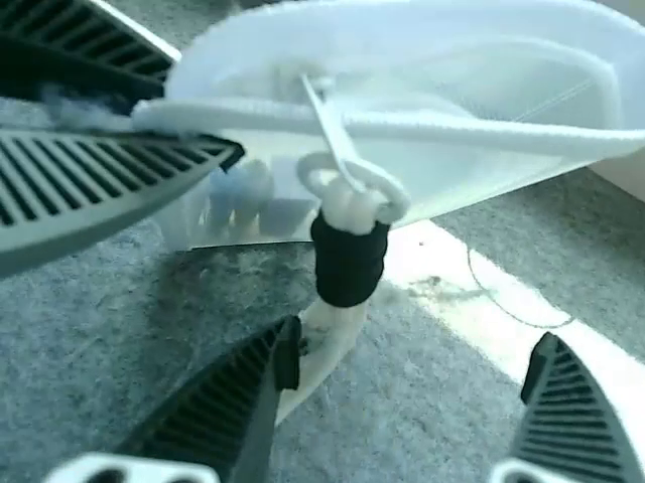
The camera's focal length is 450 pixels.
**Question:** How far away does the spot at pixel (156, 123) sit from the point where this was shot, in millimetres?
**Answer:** 99 mm

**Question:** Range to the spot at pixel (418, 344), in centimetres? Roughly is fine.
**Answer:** 27 cm

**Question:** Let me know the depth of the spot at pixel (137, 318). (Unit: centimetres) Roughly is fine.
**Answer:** 24 cm

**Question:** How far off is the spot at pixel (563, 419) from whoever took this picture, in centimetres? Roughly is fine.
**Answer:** 9 cm

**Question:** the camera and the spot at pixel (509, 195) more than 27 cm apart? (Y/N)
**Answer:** Y

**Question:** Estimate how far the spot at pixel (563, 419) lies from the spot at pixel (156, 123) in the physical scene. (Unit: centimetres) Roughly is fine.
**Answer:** 10 cm

